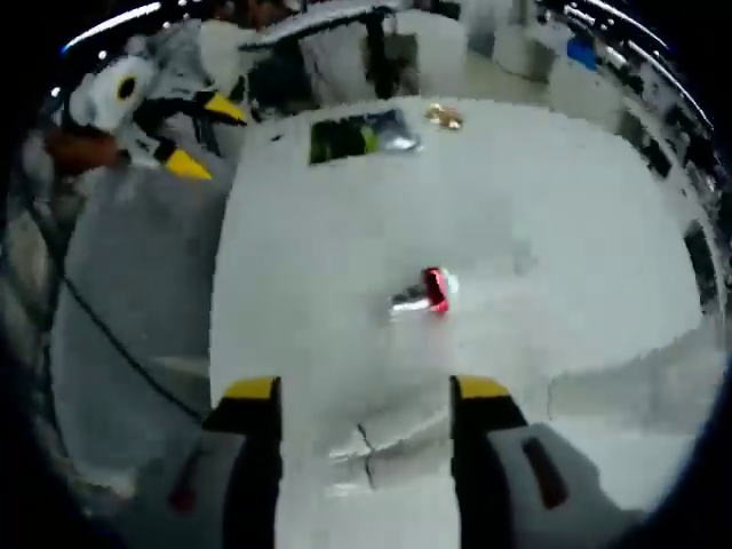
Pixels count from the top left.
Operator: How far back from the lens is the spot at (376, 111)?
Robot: 0.33 m
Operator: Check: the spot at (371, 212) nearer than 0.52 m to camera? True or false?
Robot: true
